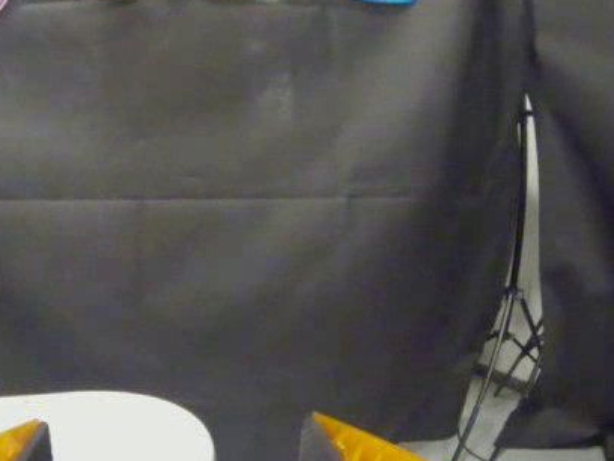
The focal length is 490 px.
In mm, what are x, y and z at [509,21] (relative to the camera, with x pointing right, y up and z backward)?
(482, 518, -949)

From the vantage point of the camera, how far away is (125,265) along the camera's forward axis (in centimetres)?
75.3

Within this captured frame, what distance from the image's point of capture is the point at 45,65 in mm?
693

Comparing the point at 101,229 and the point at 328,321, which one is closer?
the point at 101,229

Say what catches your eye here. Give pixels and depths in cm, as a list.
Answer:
- black cloth wall (170, 207): 76.9 cm
- tripod leg (513, 312): 105.9 cm

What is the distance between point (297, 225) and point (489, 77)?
546 mm

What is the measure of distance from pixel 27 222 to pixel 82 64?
0.318m

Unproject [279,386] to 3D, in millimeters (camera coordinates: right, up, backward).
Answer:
(-39, -315, -836)

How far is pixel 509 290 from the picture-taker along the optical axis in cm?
101.4

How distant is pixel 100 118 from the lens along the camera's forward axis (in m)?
0.731

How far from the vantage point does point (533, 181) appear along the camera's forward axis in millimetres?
1031

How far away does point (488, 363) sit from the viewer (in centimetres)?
104.6

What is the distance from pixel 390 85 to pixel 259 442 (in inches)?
30.64

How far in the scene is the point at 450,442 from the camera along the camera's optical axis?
3.368 feet

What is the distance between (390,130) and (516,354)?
2.220 ft

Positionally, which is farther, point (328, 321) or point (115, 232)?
point (328, 321)

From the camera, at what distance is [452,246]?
925mm
